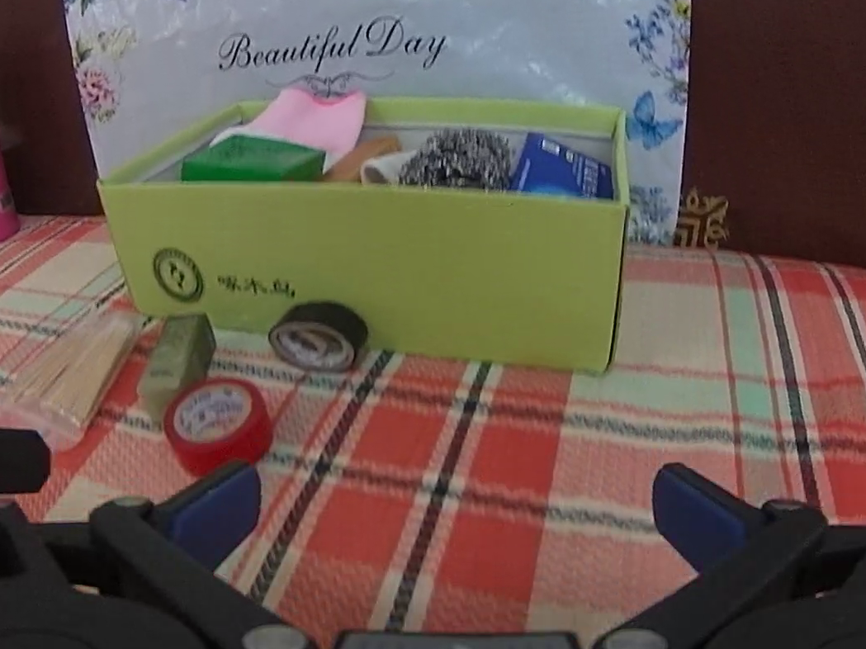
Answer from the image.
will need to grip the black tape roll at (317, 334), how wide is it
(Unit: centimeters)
To fit around the black tape roll at (317, 334), the fingers should spread 3.4 centimeters.
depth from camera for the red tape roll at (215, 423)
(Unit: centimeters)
The z-distance from the camera to the red tape roll at (215, 423) is 24.3 centimeters.
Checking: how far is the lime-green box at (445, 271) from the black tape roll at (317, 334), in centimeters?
The direct distance between the lime-green box at (445, 271) and the black tape roll at (317, 334) works out to 7.1 centimeters.
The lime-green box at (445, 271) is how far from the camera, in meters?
The lime-green box at (445, 271) has a depth from the camera of 0.274 meters.
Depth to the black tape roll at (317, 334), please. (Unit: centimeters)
The z-distance from the camera to the black tape roll at (317, 334) is 29.3 centimeters.
